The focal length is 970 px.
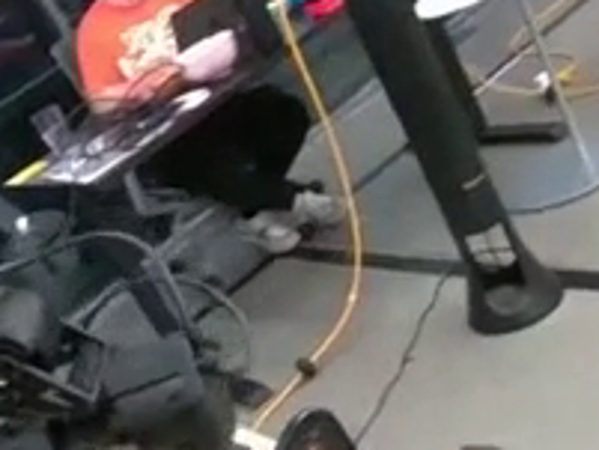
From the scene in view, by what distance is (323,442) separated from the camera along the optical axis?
0.746 m

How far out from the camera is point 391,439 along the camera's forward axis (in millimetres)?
2274

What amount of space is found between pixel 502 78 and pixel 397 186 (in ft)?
2.392

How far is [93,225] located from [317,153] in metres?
1.342

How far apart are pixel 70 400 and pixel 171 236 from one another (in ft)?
10.198

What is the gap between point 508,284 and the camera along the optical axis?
2547 millimetres

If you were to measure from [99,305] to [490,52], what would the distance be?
2.018 m

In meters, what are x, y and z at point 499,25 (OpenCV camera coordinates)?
(0.882, -0.883, 4.514)

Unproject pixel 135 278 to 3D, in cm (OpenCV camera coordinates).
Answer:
(-51.4, 17.0, 298.0)

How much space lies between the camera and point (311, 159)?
3.921 m

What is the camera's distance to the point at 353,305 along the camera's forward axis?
9.786 feet

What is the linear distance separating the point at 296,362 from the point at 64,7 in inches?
69.29

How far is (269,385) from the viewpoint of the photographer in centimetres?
277.3

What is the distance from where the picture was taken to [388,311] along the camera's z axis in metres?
2.863

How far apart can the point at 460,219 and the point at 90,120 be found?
1.181 m

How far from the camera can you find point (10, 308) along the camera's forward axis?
0.553 m

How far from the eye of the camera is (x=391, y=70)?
7.591 feet

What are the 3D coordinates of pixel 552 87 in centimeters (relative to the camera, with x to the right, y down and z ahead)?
(85.4, -45.7, 342.4)
